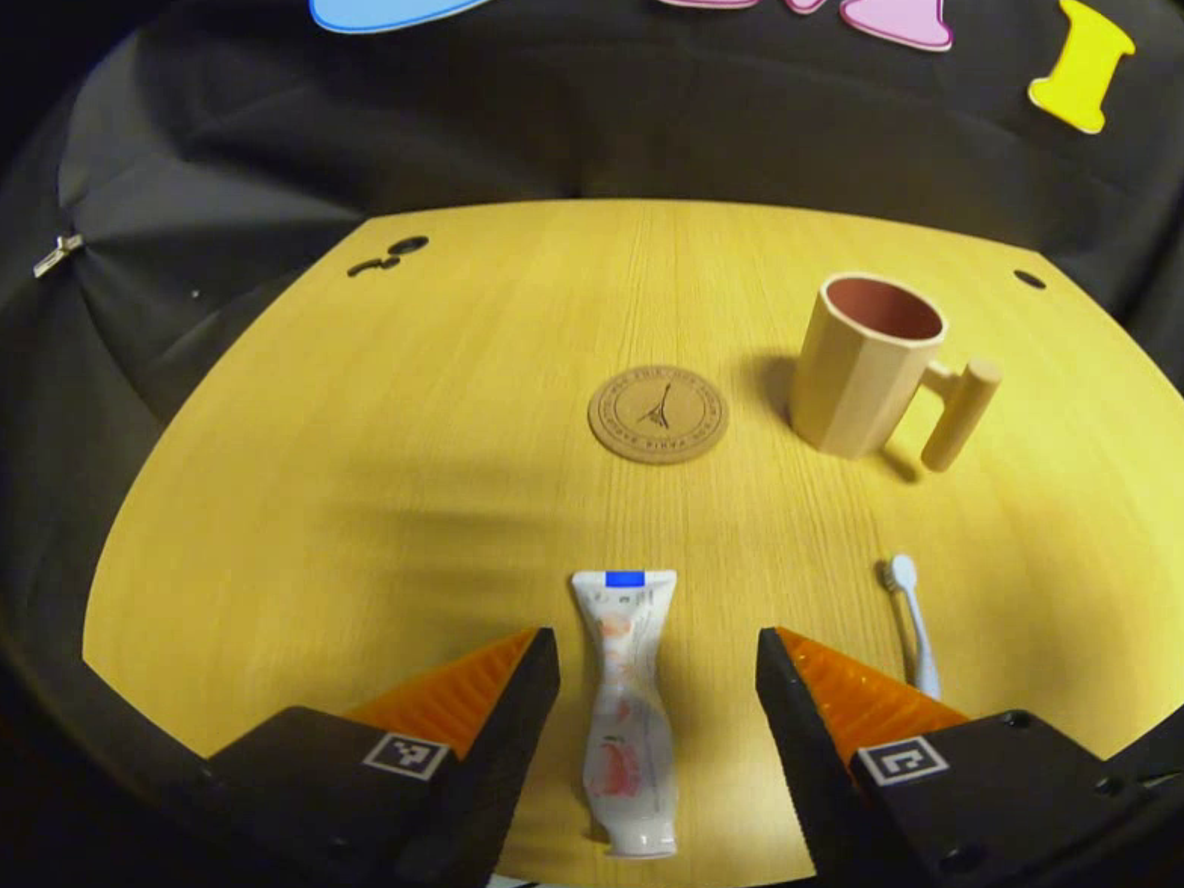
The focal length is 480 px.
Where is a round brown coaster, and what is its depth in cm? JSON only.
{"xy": [656, 414], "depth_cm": 30.9}
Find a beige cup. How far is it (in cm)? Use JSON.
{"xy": [864, 364], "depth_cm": 23.5}
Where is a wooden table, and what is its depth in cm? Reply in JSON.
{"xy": [425, 444], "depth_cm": 28.5}
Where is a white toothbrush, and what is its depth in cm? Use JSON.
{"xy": [909, 609], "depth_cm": 21.2}
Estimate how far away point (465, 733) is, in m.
0.077
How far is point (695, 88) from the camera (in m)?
0.412
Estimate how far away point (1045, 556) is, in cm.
23.2
